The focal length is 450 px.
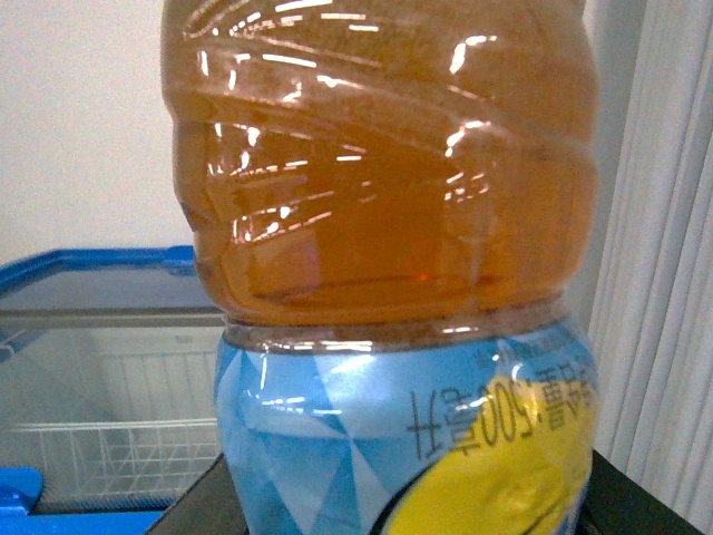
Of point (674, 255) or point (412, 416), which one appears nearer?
point (412, 416)

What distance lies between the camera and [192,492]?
7.2cm

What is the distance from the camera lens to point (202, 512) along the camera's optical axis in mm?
69

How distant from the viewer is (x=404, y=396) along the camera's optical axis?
81mm

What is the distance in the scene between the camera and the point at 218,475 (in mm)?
77

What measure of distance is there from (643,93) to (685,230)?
0.626 feet

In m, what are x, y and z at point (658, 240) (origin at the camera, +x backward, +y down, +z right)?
(-0.566, -0.042, 0.389)

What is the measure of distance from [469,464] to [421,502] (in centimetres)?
1.0

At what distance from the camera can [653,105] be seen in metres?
0.56

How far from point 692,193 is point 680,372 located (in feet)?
0.73

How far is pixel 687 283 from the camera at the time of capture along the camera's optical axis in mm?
535

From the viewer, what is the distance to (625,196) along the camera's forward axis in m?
0.62

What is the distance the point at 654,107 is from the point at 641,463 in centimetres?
49.6

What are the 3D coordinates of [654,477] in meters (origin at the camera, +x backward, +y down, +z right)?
(-0.615, 0.287, 0.417)

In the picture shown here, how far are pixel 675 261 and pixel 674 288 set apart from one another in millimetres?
34

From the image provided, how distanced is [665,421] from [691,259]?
0.23m

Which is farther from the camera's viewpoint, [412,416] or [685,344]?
[685,344]

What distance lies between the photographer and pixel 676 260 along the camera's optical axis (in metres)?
0.55

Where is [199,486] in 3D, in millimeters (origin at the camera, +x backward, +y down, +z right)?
(-73, 36, -26)

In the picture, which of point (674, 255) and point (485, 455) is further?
point (674, 255)

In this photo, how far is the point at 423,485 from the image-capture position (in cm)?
7.4
